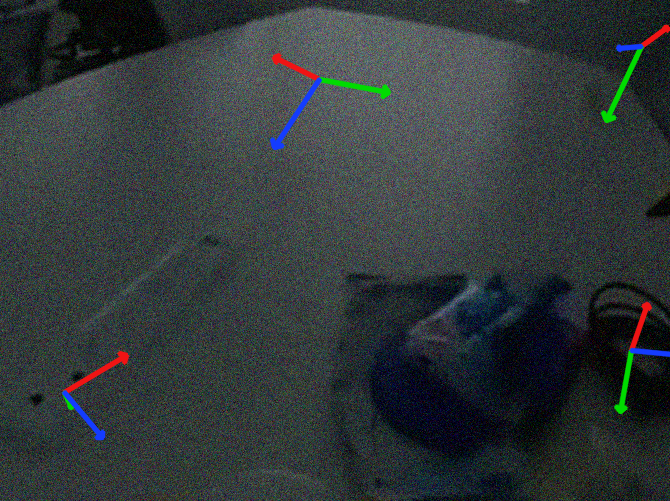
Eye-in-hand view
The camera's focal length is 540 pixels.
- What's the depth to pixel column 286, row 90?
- 82.9 cm.
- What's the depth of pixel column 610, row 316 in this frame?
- 40.9 cm.
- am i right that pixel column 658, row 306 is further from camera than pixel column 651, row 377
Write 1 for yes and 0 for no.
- 1
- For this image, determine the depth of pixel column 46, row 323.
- 37.6 cm.
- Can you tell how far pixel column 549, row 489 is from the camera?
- 27.8 cm.
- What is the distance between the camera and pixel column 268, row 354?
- 36.8 cm.
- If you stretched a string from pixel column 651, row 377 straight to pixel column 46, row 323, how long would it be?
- 46.5 cm.
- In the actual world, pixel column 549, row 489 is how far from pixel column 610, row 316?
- 18.7 cm.
